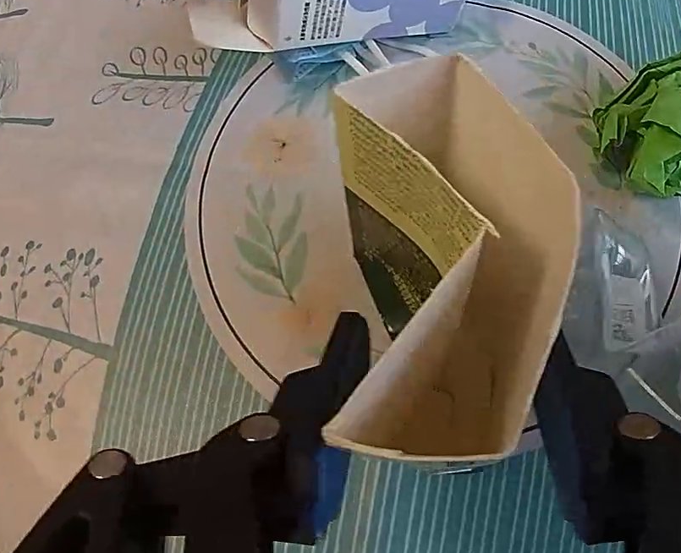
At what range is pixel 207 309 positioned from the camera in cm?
19.2

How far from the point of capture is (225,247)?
19.9 centimetres

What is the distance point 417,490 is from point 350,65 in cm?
16.3

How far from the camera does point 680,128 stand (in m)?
0.139

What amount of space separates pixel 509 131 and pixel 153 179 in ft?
0.552

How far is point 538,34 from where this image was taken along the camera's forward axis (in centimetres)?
20.8

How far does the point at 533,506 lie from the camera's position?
0.502 ft

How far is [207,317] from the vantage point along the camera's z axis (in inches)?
7.53

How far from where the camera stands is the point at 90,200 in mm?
218

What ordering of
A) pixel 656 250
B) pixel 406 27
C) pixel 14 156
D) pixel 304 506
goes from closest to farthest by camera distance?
1. pixel 304 506
2. pixel 656 250
3. pixel 406 27
4. pixel 14 156

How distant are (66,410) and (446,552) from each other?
0.153m

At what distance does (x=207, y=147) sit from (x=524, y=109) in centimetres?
13.5

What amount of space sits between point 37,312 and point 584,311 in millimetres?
222

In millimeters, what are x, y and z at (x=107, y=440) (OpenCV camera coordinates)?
(-92, 66, 183)

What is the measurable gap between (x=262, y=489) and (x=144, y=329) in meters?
0.131

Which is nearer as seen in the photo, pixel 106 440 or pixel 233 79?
pixel 106 440

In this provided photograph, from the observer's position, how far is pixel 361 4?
0.183 m

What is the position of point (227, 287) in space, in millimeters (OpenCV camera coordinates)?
(-43, 5, 194)

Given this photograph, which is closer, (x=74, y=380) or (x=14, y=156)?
(x=74, y=380)

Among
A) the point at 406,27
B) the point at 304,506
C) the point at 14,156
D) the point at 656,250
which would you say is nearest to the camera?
the point at 304,506

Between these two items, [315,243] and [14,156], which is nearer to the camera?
[315,243]

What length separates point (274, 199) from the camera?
20.2cm

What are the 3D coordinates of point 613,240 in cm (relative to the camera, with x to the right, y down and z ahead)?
(10.0, -1.1, 17.3)
